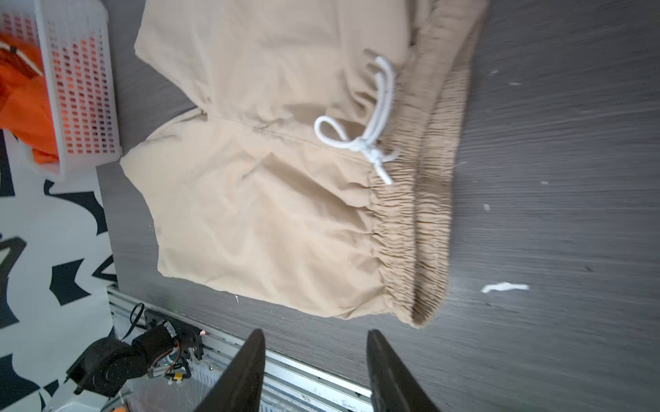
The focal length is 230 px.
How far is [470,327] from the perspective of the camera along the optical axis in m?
0.23

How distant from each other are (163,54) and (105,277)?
0.61 meters

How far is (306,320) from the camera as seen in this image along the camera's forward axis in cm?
33.1

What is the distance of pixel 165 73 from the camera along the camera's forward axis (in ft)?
1.28

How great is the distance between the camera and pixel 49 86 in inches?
14.61

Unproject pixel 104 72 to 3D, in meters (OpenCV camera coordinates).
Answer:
(-0.407, -0.245, 0.445)

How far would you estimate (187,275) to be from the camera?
45.2 centimetres

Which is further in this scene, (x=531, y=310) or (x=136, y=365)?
(x=136, y=365)

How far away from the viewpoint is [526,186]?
194 millimetres

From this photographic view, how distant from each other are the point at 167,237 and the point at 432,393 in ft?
1.62

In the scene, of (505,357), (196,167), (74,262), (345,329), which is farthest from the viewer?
(74,262)

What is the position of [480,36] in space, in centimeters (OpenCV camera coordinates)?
(13.7, -13.5, 19.3)

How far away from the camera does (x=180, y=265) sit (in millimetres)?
461

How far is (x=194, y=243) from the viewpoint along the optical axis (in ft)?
1.40

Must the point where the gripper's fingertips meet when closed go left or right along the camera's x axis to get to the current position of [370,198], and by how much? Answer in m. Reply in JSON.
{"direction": "right", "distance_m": 0.054}

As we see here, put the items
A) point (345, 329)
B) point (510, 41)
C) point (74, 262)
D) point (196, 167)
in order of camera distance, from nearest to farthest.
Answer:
point (510, 41), point (345, 329), point (196, 167), point (74, 262)

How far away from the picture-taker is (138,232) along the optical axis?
0.52 metres

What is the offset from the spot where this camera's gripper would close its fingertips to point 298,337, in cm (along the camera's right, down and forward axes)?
(-2.4, 12.9, 24.9)

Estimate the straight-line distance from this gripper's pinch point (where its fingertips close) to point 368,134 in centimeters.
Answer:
15.3

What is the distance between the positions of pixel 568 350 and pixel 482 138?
0.603ft

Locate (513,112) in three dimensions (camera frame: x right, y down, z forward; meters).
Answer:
(0.163, -0.074, 0.191)

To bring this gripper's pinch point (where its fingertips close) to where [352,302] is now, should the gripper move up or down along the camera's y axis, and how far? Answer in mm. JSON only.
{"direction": "down", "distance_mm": 55}

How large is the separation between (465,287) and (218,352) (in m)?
0.44

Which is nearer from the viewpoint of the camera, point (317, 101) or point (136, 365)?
point (317, 101)

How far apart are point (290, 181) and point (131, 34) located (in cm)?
41.4

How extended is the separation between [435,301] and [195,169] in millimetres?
388

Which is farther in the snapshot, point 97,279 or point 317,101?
point 97,279
